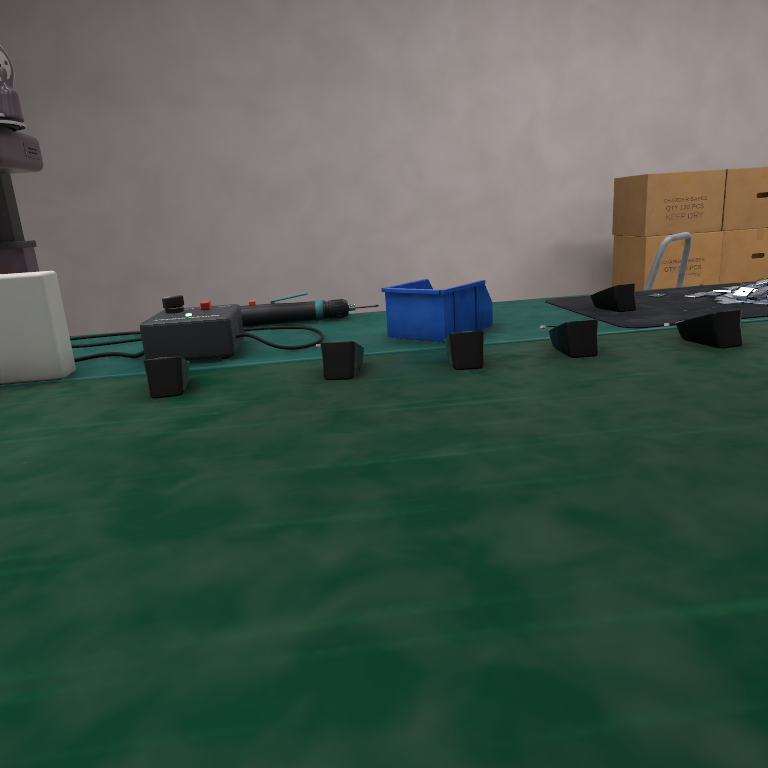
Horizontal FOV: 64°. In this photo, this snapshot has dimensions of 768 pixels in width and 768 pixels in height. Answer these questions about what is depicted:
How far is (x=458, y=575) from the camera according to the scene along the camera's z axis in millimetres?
288

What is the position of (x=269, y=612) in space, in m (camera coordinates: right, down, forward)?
(-0.051, 0.101, 0.270)

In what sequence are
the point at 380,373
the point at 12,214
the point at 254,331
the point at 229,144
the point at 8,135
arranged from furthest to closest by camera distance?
the point at 229,144
the point at 12,214
the point at 8,135
the point at 254,331
the point at 380,373

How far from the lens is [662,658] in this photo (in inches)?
8.97

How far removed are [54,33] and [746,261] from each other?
4.320m

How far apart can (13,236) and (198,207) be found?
2.636 m

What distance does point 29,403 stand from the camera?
0.633 meters

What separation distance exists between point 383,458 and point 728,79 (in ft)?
15.822

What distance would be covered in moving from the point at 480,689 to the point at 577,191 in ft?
14.464

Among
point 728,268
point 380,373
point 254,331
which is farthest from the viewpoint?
point 728,268

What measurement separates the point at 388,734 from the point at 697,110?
4.881 m

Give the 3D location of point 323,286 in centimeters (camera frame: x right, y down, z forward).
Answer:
(-41.4, -66.7, 416.0)

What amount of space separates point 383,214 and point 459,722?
4071 mm

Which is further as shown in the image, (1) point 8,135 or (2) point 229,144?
(2) point 229,144

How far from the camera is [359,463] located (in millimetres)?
425

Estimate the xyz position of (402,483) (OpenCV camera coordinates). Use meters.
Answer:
(0.012, 0.064, 0.389)

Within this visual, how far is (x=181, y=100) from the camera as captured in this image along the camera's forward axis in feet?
12.355

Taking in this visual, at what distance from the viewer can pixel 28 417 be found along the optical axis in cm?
58.5

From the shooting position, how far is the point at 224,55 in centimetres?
372.7

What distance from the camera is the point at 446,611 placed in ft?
0.862

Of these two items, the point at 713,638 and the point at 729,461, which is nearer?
the point at 713,638

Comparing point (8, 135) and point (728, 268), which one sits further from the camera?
point (728, 268)

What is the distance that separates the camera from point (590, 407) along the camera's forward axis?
1.668ft
